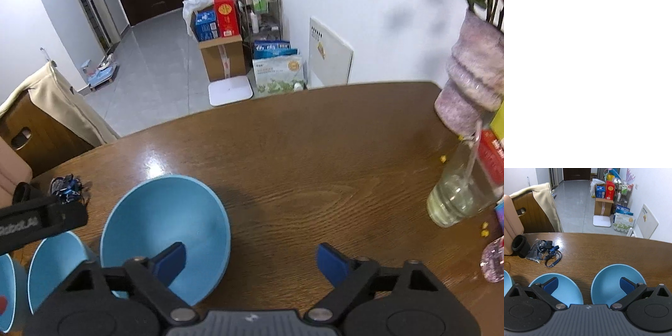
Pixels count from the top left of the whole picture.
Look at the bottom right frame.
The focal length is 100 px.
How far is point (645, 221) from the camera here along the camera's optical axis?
1053 millimetres

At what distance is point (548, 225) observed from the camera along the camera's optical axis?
0.536 metres

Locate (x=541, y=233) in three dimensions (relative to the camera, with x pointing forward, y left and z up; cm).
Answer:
(41.9, 22.1, 8.9)

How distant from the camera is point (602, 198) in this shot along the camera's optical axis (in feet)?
4.873

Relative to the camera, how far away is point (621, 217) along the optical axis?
1.365 meters

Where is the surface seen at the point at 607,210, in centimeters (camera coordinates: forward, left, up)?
(167.4, -35.5, 77.4)

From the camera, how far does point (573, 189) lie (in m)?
2.673

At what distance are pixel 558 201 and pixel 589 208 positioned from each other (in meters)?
0.913

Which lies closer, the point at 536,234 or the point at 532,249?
the point at 532,249

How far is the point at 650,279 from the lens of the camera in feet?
0.989

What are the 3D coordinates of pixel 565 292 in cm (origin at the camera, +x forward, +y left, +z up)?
(25.0, 6.4, -11.3)

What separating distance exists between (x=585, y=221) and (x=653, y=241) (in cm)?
138.8

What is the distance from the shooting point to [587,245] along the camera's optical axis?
382 millimetres

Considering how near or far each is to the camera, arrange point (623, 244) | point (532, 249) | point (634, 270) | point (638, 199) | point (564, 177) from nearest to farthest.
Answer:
point (634, 270) < point (532, 249) < point (623, 244) < point (638, 199) < point (564, 177)

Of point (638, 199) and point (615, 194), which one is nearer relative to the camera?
point (638, 199)

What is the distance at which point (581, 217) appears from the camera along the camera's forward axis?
1727 mm

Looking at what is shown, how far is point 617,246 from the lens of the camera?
15.19 inches

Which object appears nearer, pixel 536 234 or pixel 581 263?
pixel 581 263

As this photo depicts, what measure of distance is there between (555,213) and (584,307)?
53.9 cm

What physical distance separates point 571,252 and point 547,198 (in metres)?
0.314

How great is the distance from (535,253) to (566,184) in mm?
3894

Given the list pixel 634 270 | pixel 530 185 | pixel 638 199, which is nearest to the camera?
pixel 634 270

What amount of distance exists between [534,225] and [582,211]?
149.9 cm
